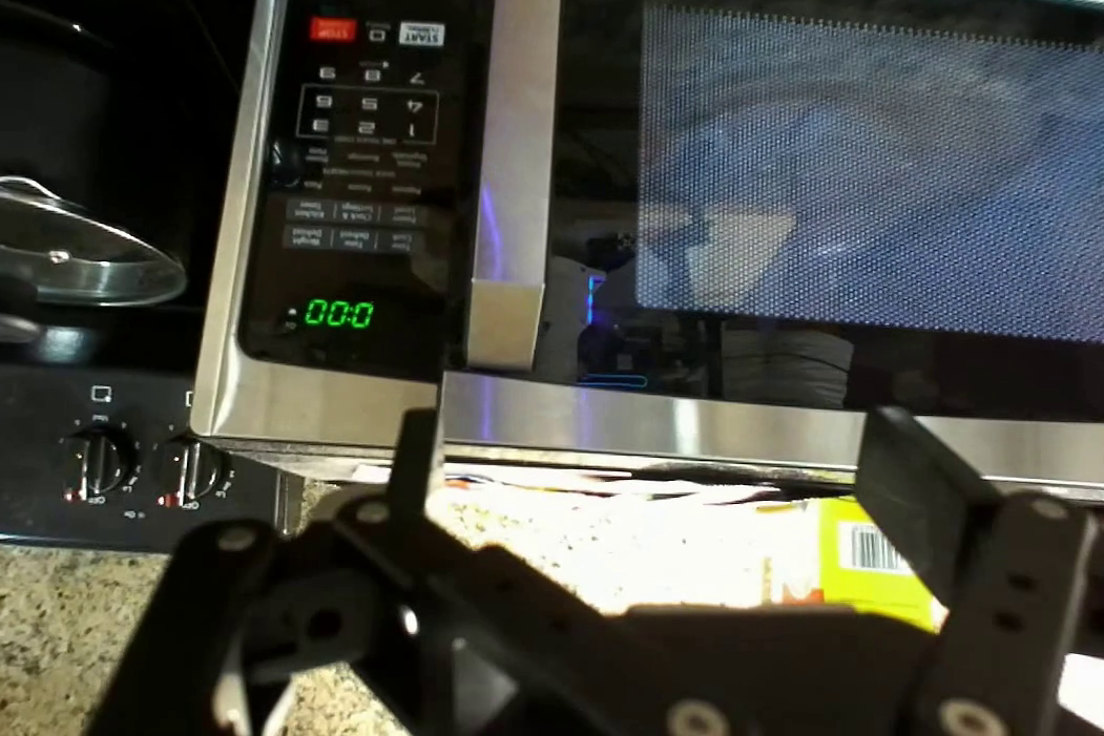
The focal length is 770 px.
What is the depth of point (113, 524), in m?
0.609
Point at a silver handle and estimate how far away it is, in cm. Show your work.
Location: (511, 212)
Opposite edges: (481, 171), (549, 176)
Size in pixels = √((549 − 481)² + (176 − 171)²) = 68 px
Real size ≈ 2.4 cm
Distance from the camera = focal length × real size ÷ size in pixels = 770 × 2.4 ÷ 68 = 27.2 cm
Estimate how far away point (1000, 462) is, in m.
0.284
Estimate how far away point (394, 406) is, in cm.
30.4
